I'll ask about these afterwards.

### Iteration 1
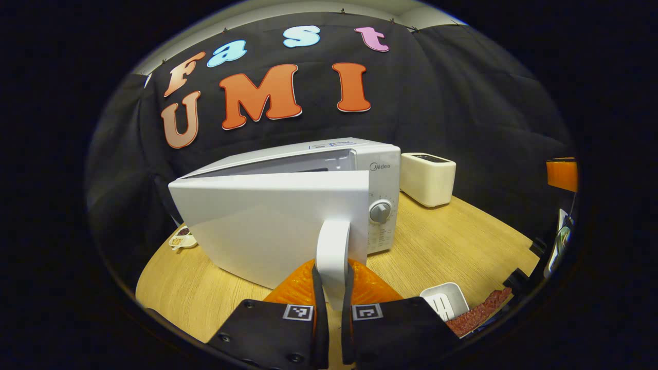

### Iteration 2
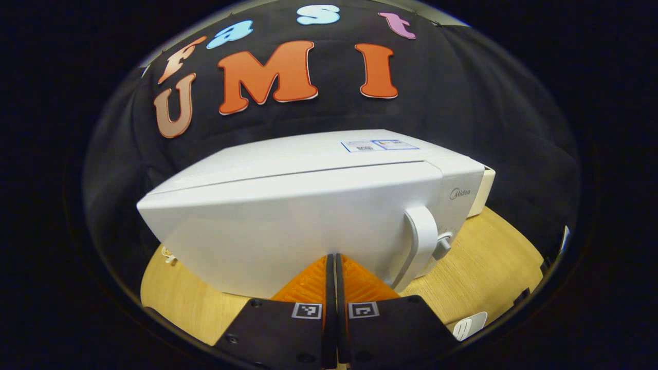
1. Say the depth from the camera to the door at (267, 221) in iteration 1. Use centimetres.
about 15.8 centimetres
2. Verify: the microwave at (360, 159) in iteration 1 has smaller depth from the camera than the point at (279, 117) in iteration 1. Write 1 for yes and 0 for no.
1
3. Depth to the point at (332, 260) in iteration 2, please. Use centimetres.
about 13.2 centimetres
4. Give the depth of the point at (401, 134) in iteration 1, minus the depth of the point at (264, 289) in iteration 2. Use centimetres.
59.5 centimetres
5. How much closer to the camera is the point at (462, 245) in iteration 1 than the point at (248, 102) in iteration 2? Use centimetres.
19.0 centimetres
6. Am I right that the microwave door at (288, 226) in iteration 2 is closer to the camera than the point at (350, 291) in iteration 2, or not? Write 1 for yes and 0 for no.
0
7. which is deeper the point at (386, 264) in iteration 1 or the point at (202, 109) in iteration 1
the point at (202, 109) in iteration 1
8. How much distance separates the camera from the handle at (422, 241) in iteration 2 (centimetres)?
about 11.3 centimetres
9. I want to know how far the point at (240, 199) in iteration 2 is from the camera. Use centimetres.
about 10.8 centimetres
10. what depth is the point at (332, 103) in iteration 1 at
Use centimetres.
about 67.3 centimetres
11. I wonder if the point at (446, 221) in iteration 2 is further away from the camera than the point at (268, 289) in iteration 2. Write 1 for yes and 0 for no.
0
